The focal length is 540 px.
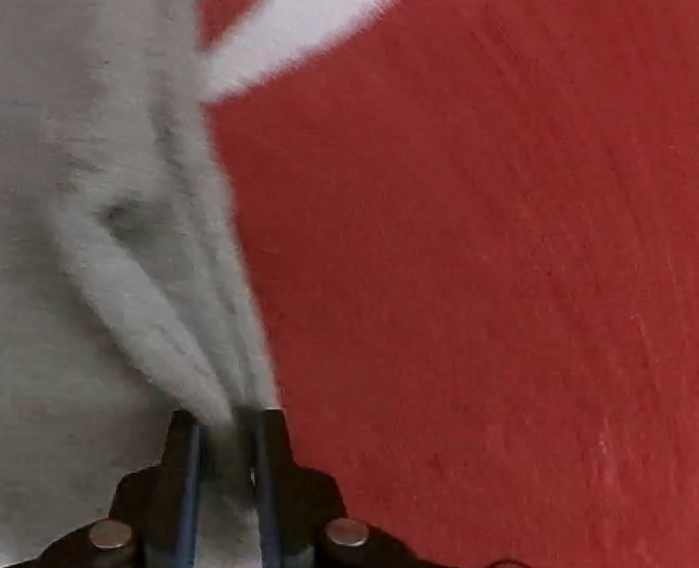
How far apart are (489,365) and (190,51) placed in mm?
115

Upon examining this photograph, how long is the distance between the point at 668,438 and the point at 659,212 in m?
0.054

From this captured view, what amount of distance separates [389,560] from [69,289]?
0.108m

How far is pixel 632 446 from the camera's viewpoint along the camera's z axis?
11.5 cm

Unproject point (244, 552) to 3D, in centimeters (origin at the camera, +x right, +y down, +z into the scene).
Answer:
(-2.4, 6.9, 12.5)

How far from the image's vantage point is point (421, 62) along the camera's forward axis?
128 mm

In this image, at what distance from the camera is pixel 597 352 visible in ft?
0.387

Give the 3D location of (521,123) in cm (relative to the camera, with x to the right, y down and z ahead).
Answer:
(4.3, -3.8, 12.4)

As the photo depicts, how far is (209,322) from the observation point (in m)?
0.125

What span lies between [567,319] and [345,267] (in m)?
0.054

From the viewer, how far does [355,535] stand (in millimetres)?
78

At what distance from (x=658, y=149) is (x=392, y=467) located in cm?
10.3

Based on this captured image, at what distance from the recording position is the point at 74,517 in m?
0.128

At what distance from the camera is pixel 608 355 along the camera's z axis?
4.62 inches

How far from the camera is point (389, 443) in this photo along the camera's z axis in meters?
0.123

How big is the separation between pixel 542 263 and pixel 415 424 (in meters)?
0.047

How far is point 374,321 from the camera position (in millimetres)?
125

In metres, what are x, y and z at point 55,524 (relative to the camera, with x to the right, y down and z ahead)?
(-0.082, 0.071, 0.129)
